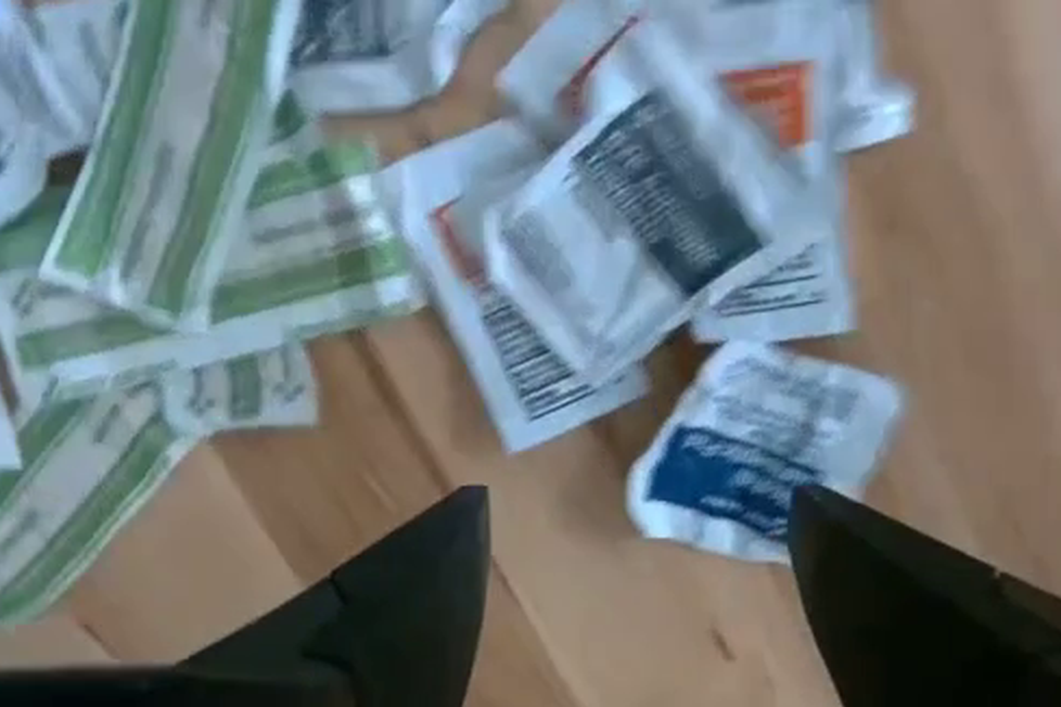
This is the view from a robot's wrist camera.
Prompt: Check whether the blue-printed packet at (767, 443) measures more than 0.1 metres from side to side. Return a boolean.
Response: false

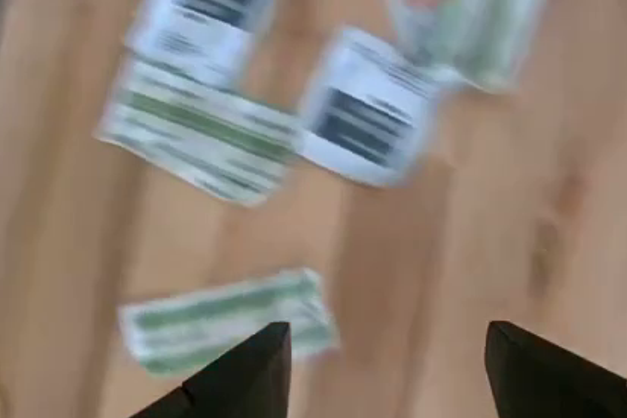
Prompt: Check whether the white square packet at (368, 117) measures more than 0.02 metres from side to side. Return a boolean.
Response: true

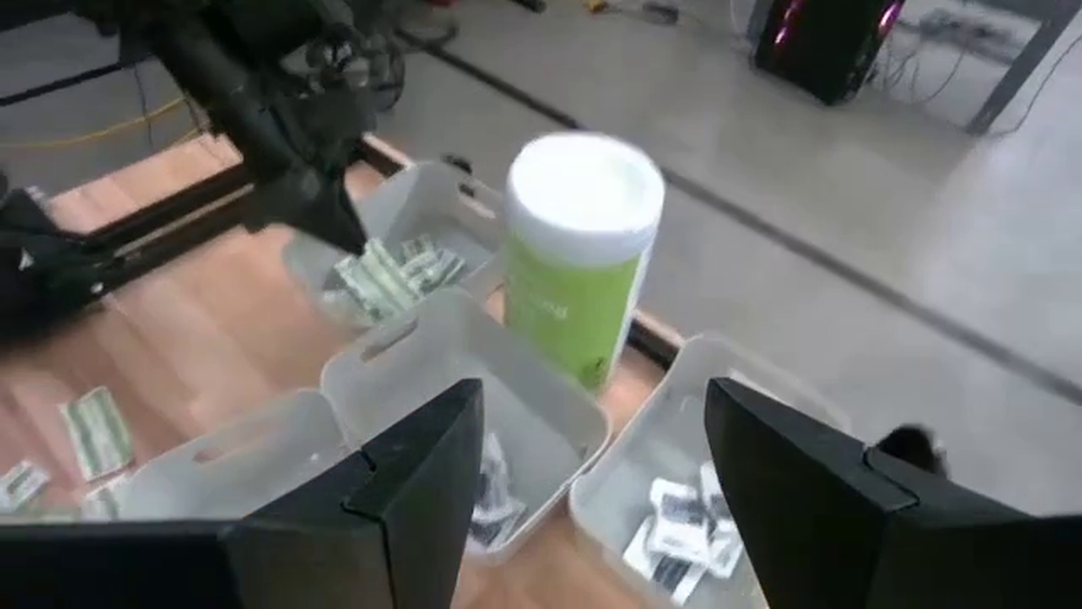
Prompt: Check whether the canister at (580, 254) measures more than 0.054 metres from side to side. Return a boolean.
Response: true

